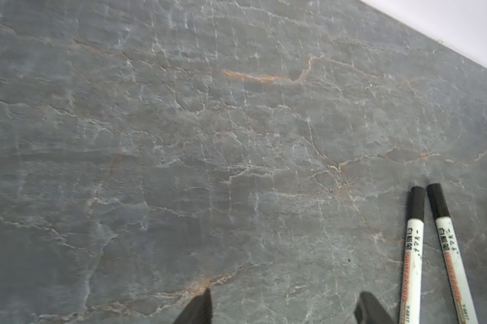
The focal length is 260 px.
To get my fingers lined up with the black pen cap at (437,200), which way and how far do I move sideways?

Right by 16.9cm.

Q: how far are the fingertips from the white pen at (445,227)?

~23.4cm.

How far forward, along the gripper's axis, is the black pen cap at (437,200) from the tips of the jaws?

~16.1cm.

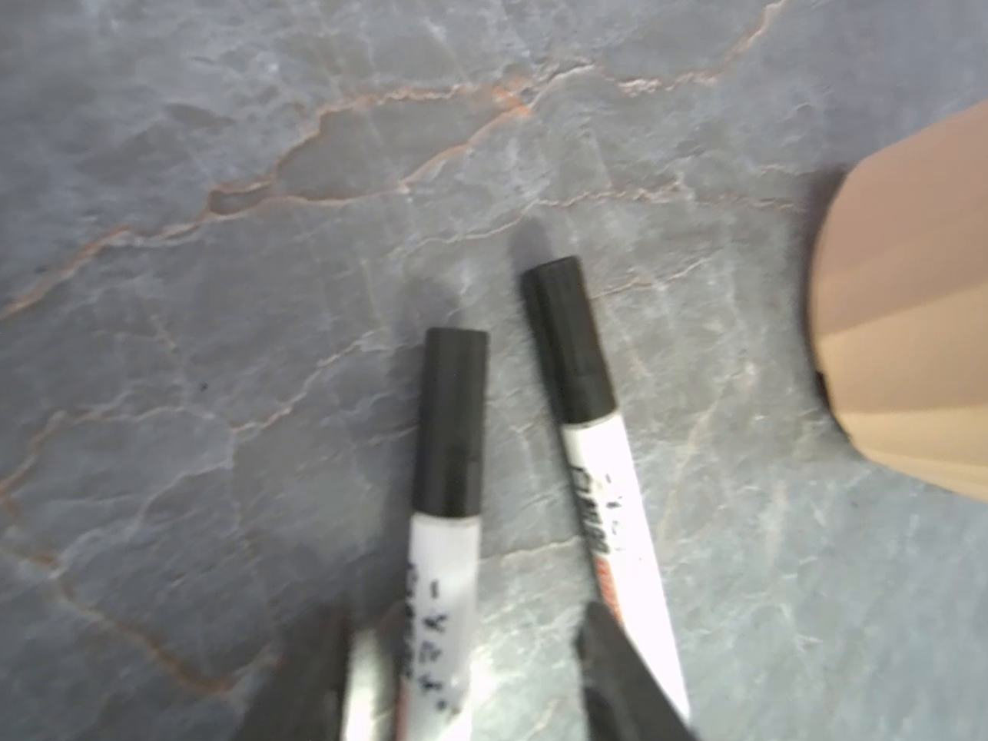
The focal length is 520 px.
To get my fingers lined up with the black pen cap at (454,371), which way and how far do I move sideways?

Right by 0.2cm.

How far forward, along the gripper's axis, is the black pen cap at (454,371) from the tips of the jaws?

~2.8cm.

